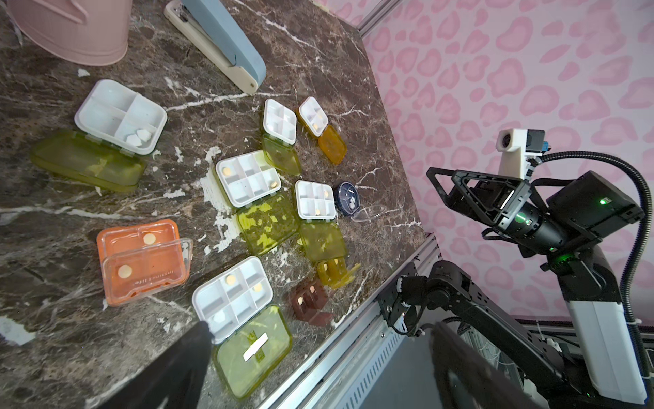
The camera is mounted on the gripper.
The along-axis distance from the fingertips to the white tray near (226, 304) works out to 0.133 m.
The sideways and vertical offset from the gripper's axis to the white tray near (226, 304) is 0.112 m left and 0.138 m down.
